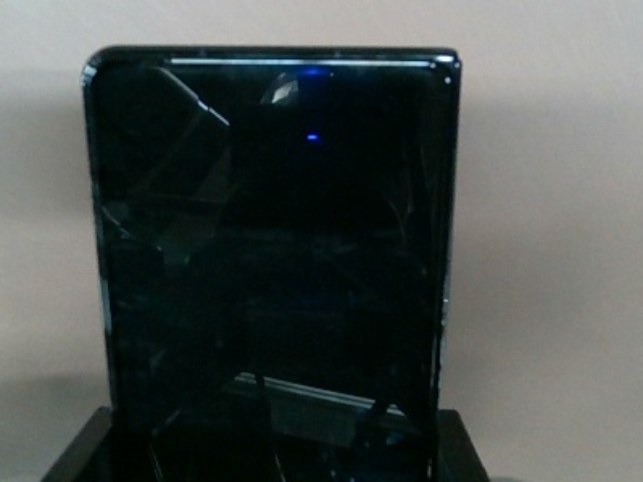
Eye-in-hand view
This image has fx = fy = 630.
**Question:** What's the camera depth reading for the slab at (269, 287)? I need it in millimetres. No need to be exact.
**Answer:** About 128 millimeters

**Question:** For this image, determine the depth of pixel (194, 376). I need it in millimetres. No need to be exact.
**Answer:** About 135 millimeters

**Question:** Give the depth of pixel (62, 339) relative to the camera. I need it in millimetres. No need to be exact.
**Answer:** About 181 millimeters

**Question:** Camera distance of pixel (91, 107)? I need it in millimetres. No need to be exact.
**Answer:** About 117 millimeters

